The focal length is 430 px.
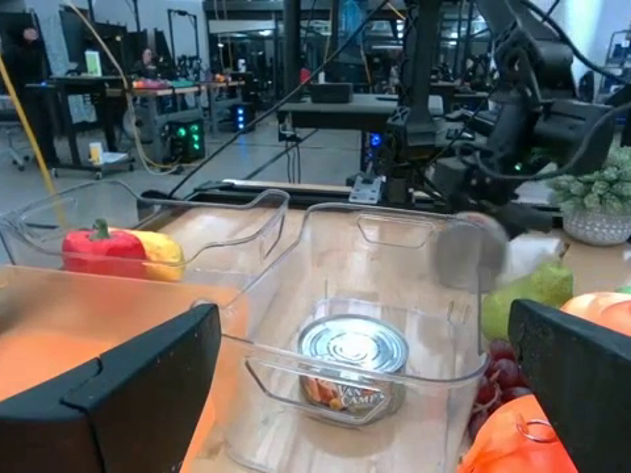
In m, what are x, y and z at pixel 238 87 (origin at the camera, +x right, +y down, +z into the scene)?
(-0.800, -1.556, 4.469)

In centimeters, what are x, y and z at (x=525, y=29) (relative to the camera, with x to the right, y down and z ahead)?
(22.3, -22.1, 44.8)

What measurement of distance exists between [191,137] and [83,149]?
103.5 centimetres

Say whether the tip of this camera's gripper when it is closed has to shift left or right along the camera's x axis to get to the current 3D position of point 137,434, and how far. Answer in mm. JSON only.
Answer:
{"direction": "left", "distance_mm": 42}

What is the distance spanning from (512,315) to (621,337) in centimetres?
2.7

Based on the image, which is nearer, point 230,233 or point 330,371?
point 330,371

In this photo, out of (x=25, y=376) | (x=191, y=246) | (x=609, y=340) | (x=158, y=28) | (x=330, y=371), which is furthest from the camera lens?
(x=158, y=28)

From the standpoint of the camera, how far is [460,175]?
1.614 ft

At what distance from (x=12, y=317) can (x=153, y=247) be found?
0.447 feet

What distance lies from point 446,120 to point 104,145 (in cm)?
430.9

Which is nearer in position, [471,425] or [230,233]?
[471,425]

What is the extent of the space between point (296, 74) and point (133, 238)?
0.874 m

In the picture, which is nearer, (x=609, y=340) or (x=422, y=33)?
(x=609, y=340)

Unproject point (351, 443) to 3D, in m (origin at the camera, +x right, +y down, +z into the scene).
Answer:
(0.024, 0.138, 0.281)

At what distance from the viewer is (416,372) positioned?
34.6 centimetres

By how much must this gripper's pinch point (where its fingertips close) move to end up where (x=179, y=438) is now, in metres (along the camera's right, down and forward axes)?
(-0.039, 0.020, -0.025)

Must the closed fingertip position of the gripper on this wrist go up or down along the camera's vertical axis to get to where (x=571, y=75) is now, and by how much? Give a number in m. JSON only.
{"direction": "up", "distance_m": 0.193}

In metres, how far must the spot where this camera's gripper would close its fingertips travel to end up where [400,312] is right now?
0.338

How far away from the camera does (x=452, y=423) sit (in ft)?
0.963

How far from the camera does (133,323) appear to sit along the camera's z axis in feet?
1.183

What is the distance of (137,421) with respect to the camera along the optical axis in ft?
0.228

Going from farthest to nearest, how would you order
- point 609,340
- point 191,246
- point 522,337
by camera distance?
1. point 191,246
2. point 522,337
3. point 609,340

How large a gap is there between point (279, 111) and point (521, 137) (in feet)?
2.677

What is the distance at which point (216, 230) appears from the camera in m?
0.661

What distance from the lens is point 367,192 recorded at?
76.4cm

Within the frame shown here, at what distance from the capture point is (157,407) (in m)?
0.075

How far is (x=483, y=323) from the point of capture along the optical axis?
1.217ft
